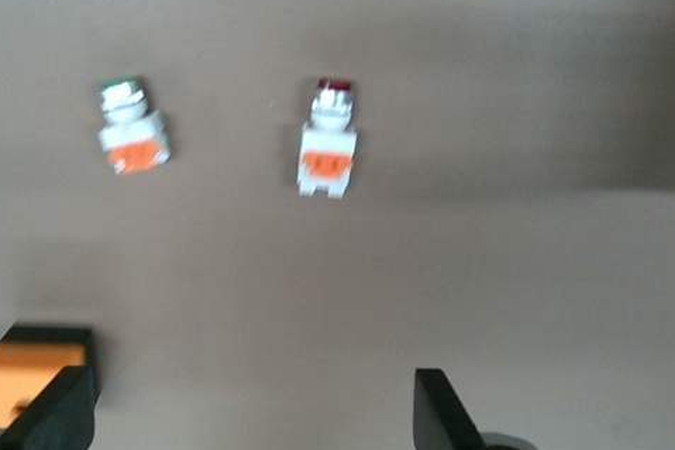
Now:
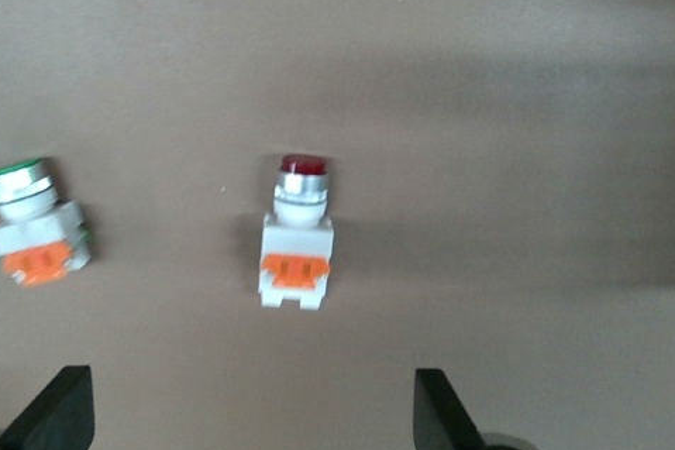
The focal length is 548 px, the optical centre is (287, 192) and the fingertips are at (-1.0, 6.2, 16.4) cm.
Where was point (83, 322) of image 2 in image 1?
[163, 204]
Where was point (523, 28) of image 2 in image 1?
out of view
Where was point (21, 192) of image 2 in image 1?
[122, 102]
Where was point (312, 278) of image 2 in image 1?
[338, 172]
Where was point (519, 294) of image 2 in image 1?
[497, 190]
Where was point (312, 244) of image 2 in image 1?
[339, 145]
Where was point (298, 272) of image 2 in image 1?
[328, 167]
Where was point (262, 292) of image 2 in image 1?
[300, 182]
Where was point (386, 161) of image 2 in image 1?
[398, 83]
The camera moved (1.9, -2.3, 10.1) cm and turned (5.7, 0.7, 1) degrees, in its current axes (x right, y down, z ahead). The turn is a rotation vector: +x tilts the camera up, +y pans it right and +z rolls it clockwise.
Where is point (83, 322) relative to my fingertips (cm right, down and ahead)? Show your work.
Same point in image 1: (163, 204)
Lens distortion: small
With the camera's turn undone = (163, 204) rotated by (-5.7, -0.7, -1) degrees = (156, 261)
Parallax in x = 156 - 83 = 73 px
Pixels from centre = 156 - 287 = -131 px
Depth = (focal length * move right - pixels from centre * move ahead) / parallax = (548 * 1.9 - (-131) * 10.1) / 73 = (1041.2 - (-1323.1)) / 73 = 2364.3 / 73 = 32.4 cm
Right of the camera = (x - centre x) * depth / focal length = (83 - 287) * 32.4 / 548 = -12.1 cm
Down from the camera = (y - centre y) * depth / focal length = (322 - 192) * 32.4 / 548 = 7.7 cm
From the fingertips = (right, down, depth) - fingertips = (-12.1, 7.7, 32.4) - (-1.0, 6.2, 16.4) = (-11.1, 1.5, 16.0) cm
Is that point where the fingertips would close? no
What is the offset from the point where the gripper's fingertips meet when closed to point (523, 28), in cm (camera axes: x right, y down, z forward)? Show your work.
Same point in image 1: out of view, so can't triangulate
Depth: about 28.8 cm
Right of the camera = (x - centre x) * depth / focal length = (523 - 287) * 28.8 / 548 = 12.4 cm
Down from the camera = (y - centre y) * depth / focal length = (28 - 192) * 28.8 / 548 = -8.6 cm
From the fingertips = (right, down, depth) - fingertips = (12.4, -8.6, 28.8) - (-1.0, 6.2, 16.4) = (13.4, -14.8, 12.4) cm
Is that point where the fingertips would close? no
